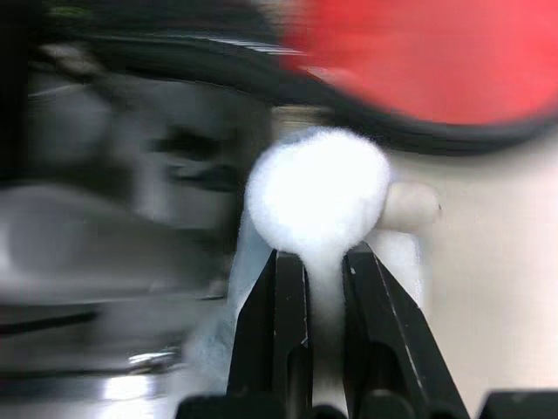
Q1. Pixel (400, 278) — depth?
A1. 3.7 in

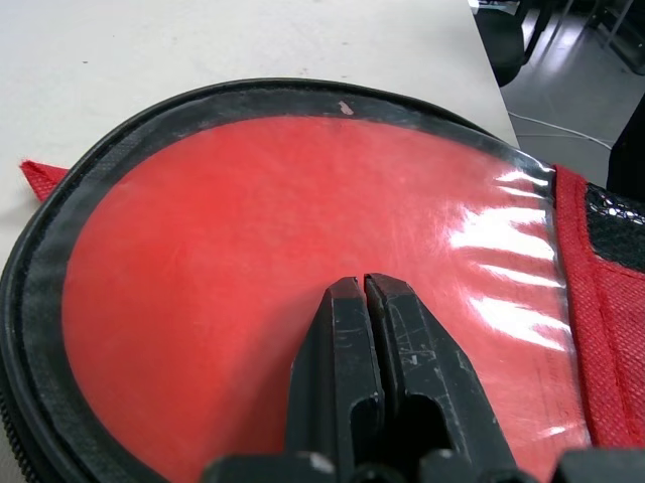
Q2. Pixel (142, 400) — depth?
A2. 3.3 in

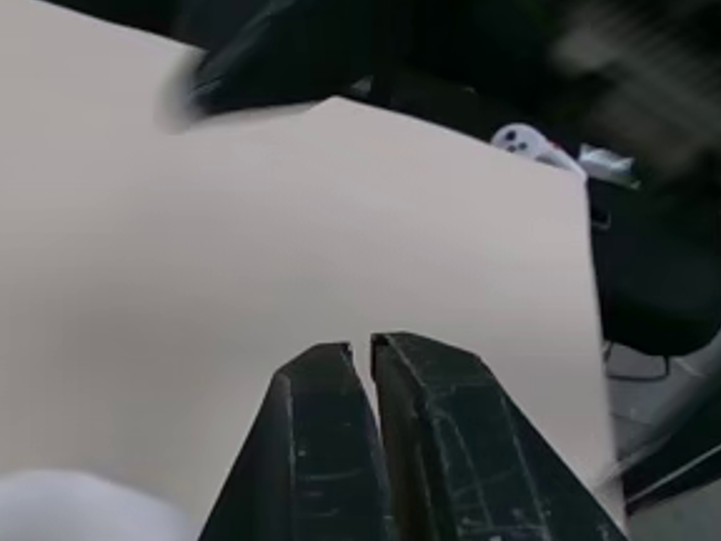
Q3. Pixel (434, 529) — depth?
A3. 2.7 in

